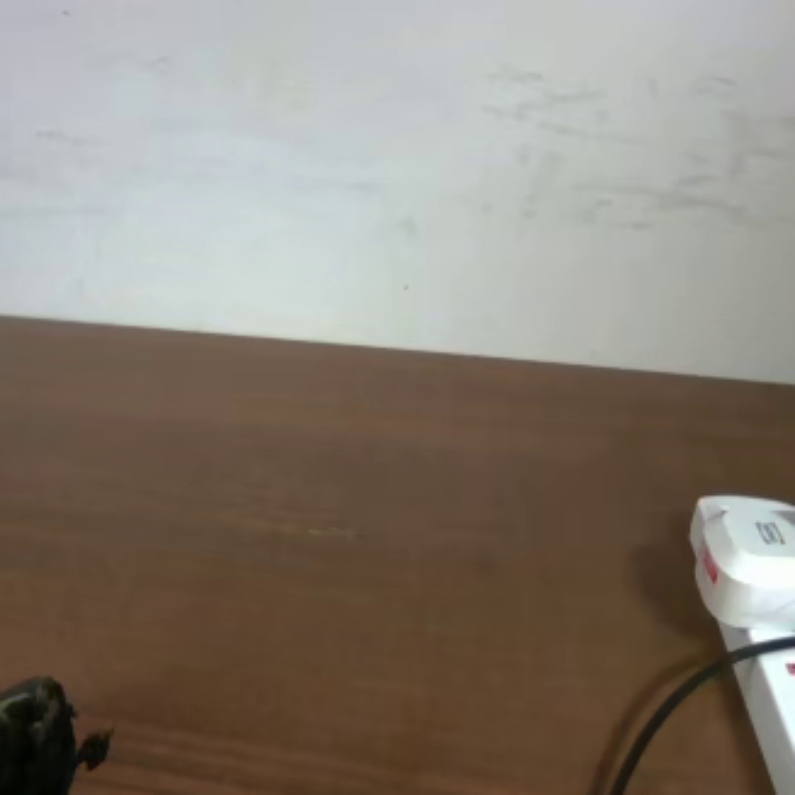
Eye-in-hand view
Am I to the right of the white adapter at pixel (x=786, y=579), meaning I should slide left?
No
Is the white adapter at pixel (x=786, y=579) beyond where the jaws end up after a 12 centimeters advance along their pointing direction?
Yes
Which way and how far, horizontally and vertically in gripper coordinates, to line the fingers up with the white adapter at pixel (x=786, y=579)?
Right by 13.4 centimeters; down by 11.7 centimeters
